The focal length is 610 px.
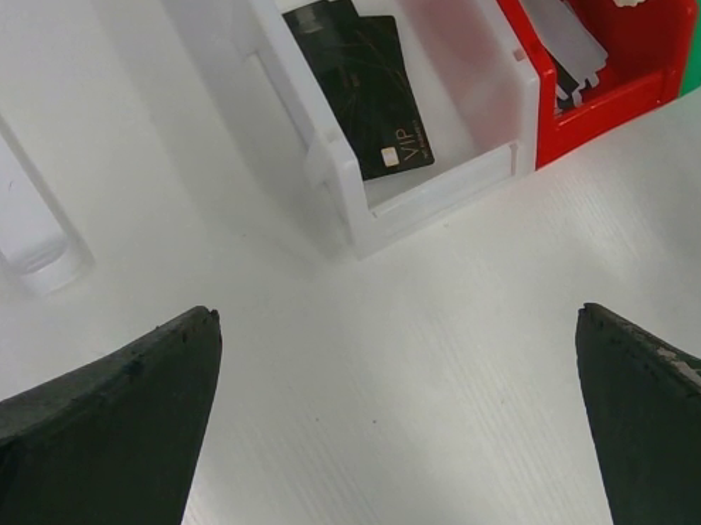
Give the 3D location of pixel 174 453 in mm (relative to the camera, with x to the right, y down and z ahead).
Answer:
(-34, 37, 123)

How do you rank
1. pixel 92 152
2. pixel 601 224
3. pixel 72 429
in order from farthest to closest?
pixel 601 224
pixel 92 152
pixel 72 429

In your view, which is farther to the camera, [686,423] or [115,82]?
[115,82]

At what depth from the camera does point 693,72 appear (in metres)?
0.371

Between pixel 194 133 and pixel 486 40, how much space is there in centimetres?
17.1

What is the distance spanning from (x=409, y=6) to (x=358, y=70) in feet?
0.188

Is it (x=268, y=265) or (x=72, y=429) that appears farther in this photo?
(x=268, y=265)

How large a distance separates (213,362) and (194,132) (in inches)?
9.27

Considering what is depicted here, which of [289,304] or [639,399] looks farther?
[289,304]

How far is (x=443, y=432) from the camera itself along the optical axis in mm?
352

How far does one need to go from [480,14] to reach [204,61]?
0.161 metres

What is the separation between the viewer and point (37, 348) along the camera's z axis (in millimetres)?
324

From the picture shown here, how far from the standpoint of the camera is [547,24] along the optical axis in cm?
39.4

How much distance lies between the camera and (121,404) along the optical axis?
100 mm

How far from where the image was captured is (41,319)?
0.326m

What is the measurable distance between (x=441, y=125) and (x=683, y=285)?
19.5 cm

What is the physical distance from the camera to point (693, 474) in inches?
3.39

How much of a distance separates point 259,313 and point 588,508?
0.743 feet

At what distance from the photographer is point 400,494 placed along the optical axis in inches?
13.49

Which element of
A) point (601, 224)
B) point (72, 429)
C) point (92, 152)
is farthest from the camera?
point (601, 224)

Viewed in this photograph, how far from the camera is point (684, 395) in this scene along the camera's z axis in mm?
88

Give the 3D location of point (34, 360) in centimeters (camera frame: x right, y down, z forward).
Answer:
(-15.8, 4.9, 32.2)

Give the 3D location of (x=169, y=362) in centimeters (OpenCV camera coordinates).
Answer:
(-3.4, 1.9, 11.9)
